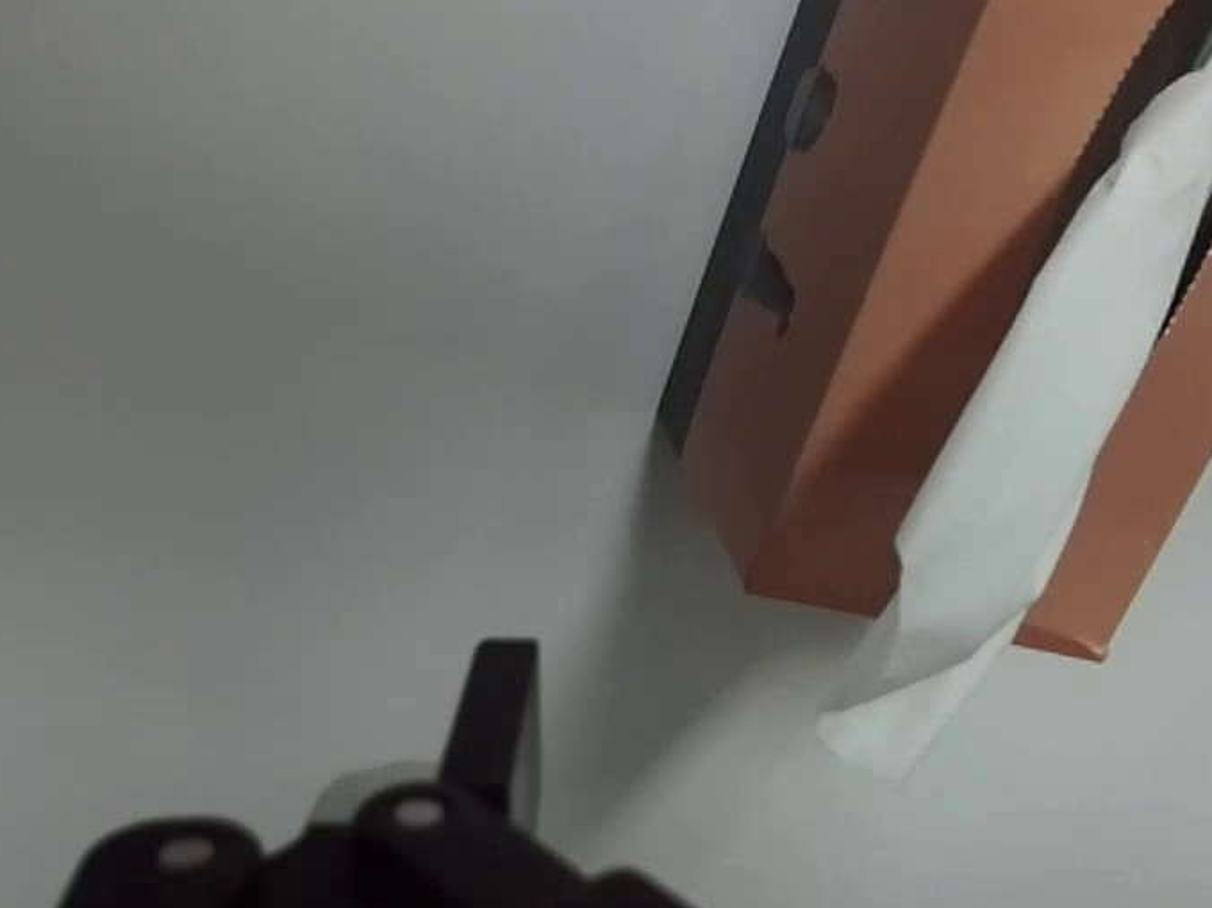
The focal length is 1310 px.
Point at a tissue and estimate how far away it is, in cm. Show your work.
Location: (1057, 398)
Edge pixels: (1018, 313), (1139, 378)
Size in the image = √((1139 − 1018)² + (378 − 313)²) = 137 px
True size ≈ 2.9 cm
Depth = focal length × true size / size in the image = 1310 × 2.9 / 137 = 27.7 cm
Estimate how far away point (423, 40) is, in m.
0.380
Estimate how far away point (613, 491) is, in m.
0.461
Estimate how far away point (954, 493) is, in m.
0.275
